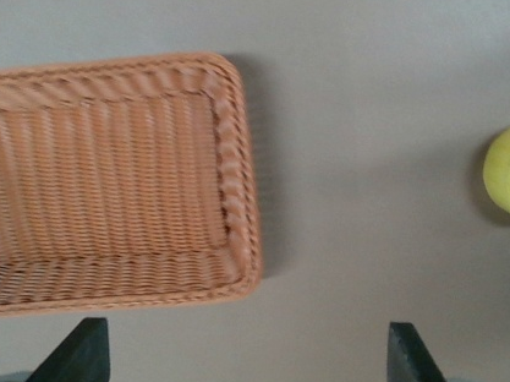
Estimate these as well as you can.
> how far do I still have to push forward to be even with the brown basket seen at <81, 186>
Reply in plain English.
The axial distance from the jaws to the brown basket seen at <81, 186> is 35.6 centimeters.
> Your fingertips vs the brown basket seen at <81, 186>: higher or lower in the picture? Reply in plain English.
In the picture, the fingertips appear lower than the brown basket seen at <81, 186>.
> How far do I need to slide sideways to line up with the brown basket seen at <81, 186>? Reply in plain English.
The left/right gap between the gripper fingers and the brown basket seen at <81, 186> measures 20.7 centimeters left.
